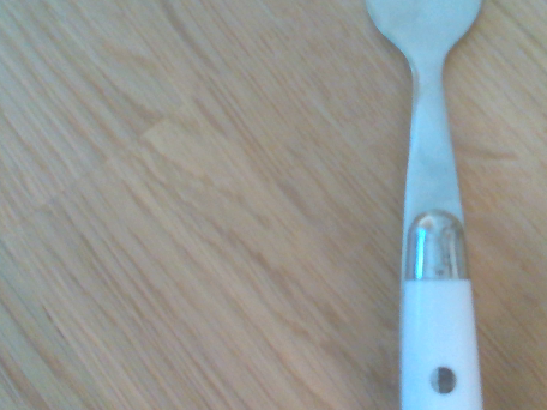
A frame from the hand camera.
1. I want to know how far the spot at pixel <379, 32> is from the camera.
0.143 m
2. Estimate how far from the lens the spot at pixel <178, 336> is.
0.140 m
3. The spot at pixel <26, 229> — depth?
0.145 m
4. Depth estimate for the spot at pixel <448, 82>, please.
0.142 m
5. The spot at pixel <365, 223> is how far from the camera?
0.138 m
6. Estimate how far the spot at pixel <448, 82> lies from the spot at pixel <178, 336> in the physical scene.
0.072 m
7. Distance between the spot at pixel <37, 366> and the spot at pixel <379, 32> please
0.092 m
